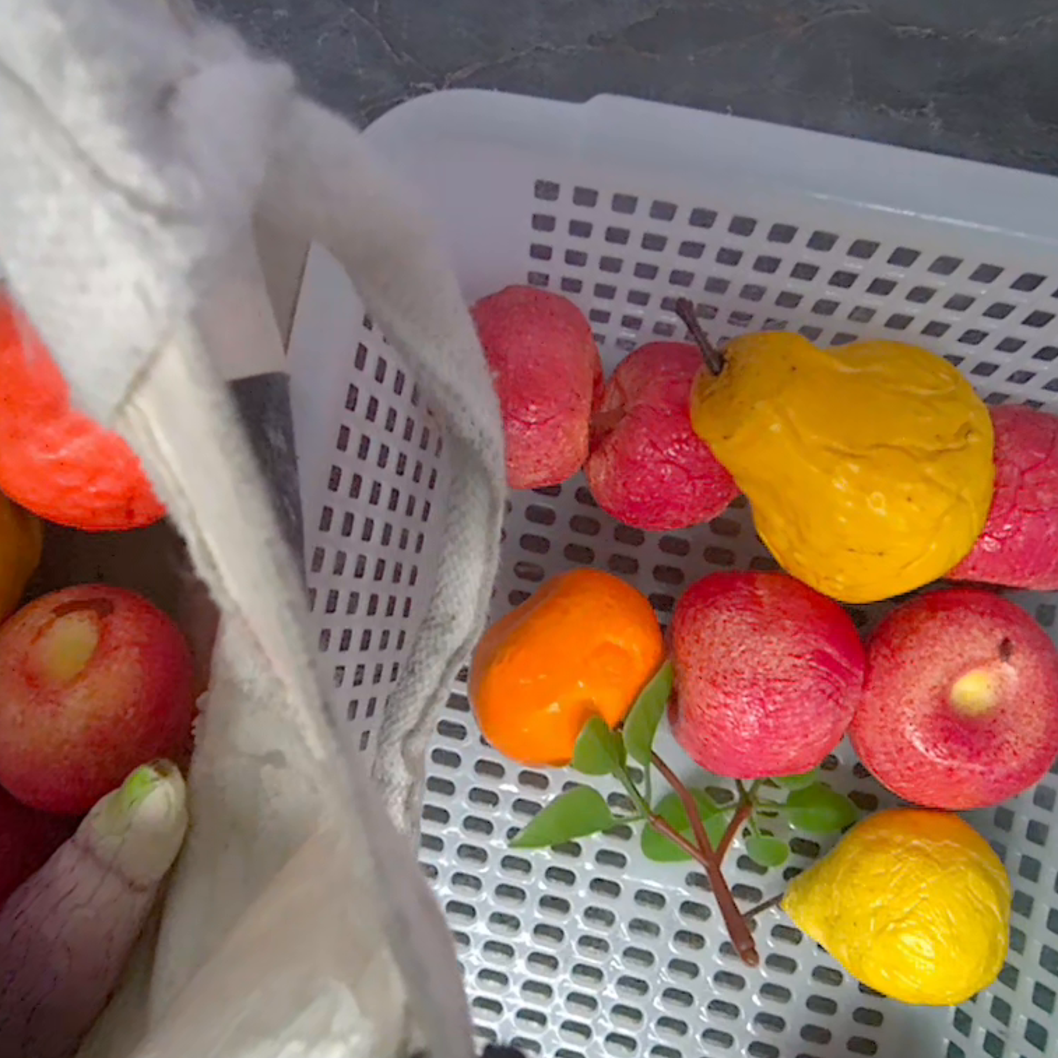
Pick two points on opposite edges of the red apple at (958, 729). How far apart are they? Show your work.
Actual size ~ 6.0 cm
Edge pixels: (944, 808), (984, 591)
Size in pixels = sqrt((984 - 944)**2 + (808 - 591)**2) = 221 px
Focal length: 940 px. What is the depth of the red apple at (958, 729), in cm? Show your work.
Distance from the camera = focal length * actual size / size in pixels = 940 * 6.0 / 221 = 25.5 cm
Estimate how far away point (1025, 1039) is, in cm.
27.7
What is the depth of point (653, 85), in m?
0.336
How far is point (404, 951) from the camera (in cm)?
8.3
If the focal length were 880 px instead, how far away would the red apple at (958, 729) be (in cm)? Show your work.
Distance from the camera = focal length * actual size / size in pixels = 880 * 6.0 / 221 = 23.9 cm
